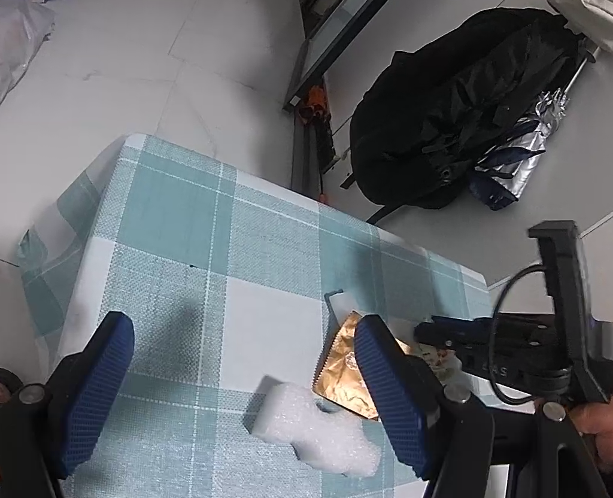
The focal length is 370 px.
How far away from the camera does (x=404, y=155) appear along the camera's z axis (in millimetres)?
562

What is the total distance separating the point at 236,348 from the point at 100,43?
991 millimetres

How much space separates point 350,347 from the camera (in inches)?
9.60

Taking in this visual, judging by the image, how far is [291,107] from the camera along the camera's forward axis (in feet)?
3.534

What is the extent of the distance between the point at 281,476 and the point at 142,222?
0.566ft

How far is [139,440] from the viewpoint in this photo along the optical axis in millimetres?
150

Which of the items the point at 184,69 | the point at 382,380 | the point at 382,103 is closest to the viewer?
the point at 382,380

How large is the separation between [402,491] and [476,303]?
0.805ft

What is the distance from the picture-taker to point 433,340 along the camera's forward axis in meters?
0.287

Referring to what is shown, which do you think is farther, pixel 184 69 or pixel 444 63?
pixel 184 69

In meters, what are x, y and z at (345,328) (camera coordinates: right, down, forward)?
(0.027, 0.054, 0.248)

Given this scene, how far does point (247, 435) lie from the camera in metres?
0.187

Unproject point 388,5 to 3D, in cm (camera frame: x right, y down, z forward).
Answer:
(28.8, -73.4, 94.2)

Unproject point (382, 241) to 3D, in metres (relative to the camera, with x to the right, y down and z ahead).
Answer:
(0.070, -0.006, 0.336)

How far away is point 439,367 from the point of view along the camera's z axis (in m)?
0.290

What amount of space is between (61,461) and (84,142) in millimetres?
762

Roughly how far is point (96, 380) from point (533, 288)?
0.638 meters

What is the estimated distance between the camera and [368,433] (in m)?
0.239

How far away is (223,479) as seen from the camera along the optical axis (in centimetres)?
16.7

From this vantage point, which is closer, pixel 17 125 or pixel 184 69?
pixel 17 125

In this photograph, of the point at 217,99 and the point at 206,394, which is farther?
the point at 217,99

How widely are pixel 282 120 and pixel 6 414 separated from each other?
1124 millimetres

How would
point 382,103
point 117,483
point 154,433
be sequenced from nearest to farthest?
point 117,483
point 154,433
point 382,103
